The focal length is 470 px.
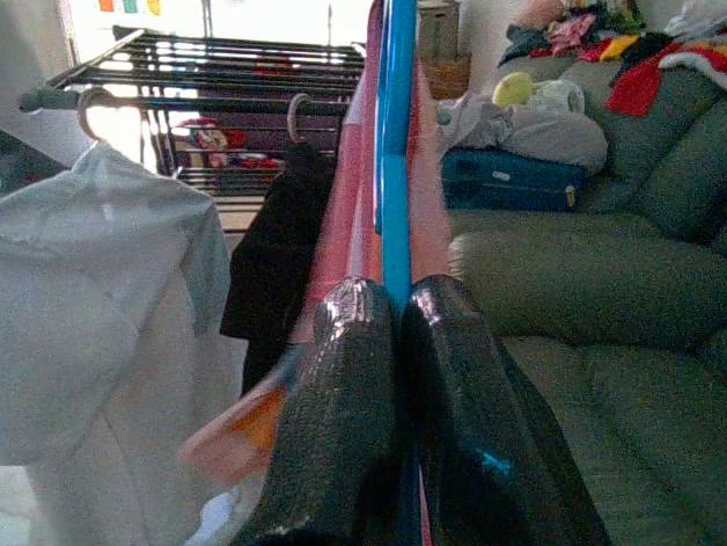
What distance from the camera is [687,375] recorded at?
30.88 inches

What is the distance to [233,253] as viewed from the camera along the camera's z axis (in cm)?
55.1

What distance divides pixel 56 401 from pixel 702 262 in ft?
3.379

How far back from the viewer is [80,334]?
569mm

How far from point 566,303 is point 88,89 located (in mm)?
782

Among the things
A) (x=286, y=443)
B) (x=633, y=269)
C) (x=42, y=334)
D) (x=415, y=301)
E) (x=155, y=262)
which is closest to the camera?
(x=286, y=443)

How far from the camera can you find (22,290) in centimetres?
51.6

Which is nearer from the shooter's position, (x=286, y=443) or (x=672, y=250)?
(x=286, y=443)

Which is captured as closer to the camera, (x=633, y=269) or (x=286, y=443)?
(x=286, y=443)

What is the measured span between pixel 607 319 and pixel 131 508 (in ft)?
2.765

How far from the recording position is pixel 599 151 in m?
1.137

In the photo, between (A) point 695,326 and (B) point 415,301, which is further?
(A) point 695,326

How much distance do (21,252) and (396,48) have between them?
55.8cm

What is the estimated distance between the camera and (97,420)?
60.5cm

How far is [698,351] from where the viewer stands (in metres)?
0.840

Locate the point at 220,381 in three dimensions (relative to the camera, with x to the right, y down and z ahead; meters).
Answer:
(-0.251, 0.190, 0.818)

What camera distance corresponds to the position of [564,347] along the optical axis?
806mm

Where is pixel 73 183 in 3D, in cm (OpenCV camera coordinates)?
(-35.4, -10.9, 56.3)

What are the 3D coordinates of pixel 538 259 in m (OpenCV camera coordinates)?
(0.311, -0.025, 0.828)

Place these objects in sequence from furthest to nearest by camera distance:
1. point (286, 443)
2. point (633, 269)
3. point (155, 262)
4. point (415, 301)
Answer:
point (633, 269) > point (155, 262) > point (415, 301) > point (286, 443)

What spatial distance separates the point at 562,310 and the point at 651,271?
16.9cm

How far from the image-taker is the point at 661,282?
0.814m

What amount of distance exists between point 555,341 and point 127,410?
2.249ft
